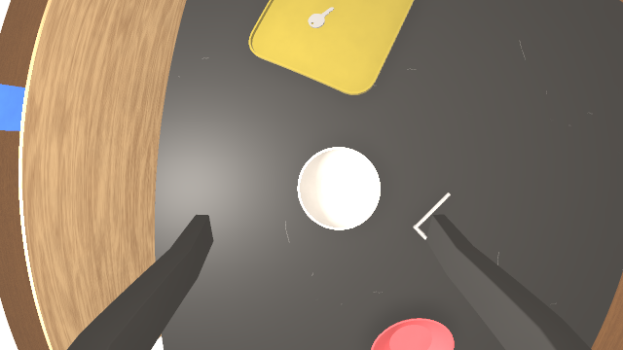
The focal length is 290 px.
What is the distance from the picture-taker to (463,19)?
357 mm

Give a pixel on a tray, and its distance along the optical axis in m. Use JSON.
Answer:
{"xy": [333, 45], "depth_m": 0.398}

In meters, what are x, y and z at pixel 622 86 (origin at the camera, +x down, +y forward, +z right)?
(-0.167, 0.290, 0.584)

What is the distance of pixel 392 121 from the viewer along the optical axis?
1.283 feet

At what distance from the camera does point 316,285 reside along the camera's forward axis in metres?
0.427

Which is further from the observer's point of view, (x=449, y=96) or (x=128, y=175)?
(x=128, y=175)

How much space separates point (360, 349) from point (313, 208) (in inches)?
10.32

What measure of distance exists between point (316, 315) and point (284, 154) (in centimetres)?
26.5

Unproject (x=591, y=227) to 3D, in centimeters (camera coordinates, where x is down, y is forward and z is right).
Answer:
(9.1, 32.5, 48.7)

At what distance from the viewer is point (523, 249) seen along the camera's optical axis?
358 mm

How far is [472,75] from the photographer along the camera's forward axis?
14.24 inches

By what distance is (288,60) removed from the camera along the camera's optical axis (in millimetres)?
413

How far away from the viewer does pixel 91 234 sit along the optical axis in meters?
0.491

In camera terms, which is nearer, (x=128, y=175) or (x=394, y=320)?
(x=394, y=320)

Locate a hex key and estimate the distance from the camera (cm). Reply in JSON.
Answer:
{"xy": [427, 215], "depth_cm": 38.3}

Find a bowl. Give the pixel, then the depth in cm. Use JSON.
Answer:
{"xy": [339, 188], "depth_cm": 40.8}

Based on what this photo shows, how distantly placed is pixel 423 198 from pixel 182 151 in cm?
39.8

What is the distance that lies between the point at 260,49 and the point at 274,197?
0.236m

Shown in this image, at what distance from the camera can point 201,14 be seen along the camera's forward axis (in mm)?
443

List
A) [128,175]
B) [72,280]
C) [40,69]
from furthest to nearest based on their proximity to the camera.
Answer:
1. [128,175]
2. [72,280]
3. [40,69]
